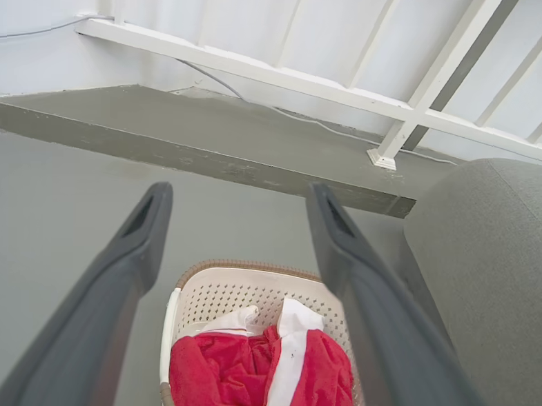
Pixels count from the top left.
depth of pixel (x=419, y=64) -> Roughly 1073 millimetres.
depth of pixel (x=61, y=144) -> Roughly 723 millimetres.
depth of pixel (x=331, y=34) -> Roughly 979 millimetres.
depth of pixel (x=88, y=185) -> Roughly 673 millimetres.
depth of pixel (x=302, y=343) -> Roughly 489 millimetres.
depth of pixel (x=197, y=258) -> Roughly 646 millimetres.
